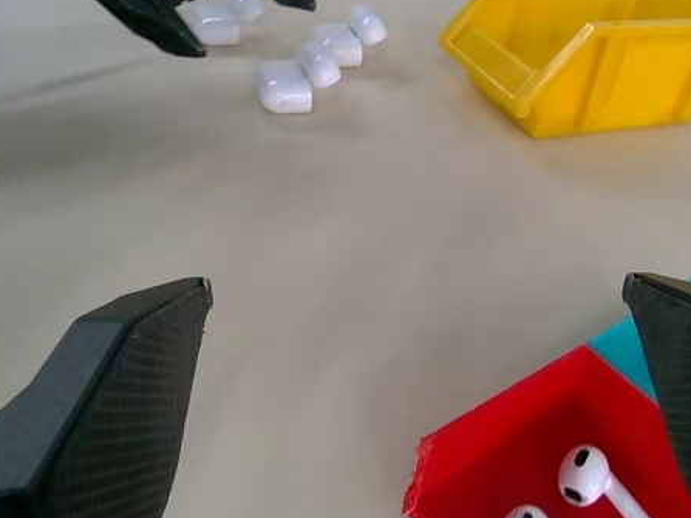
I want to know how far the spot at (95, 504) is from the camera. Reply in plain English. 65 mm.
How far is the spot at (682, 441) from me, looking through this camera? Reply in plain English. That's 83 mm.
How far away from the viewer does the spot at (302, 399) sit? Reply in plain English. Around 229 mm.
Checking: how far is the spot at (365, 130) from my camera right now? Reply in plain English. It's 395 mm away.
